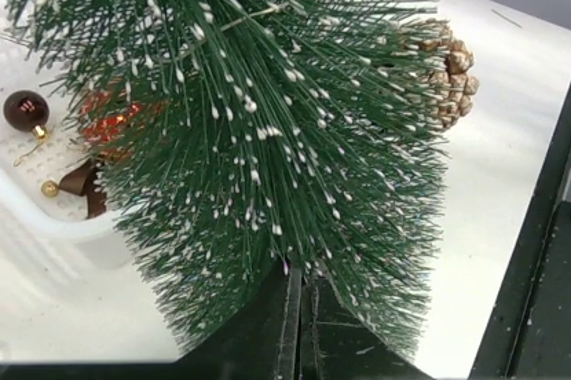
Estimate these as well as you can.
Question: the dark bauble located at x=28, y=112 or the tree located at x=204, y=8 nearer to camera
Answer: the tree

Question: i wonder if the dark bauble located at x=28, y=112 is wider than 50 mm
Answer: no

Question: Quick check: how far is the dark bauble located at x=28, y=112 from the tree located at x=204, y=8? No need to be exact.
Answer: 0.43 m

